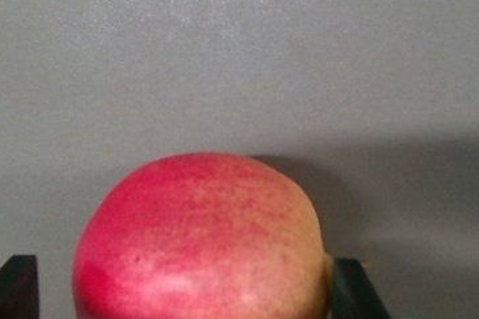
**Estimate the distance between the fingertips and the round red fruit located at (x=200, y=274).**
Estimated at 0.039 metres.

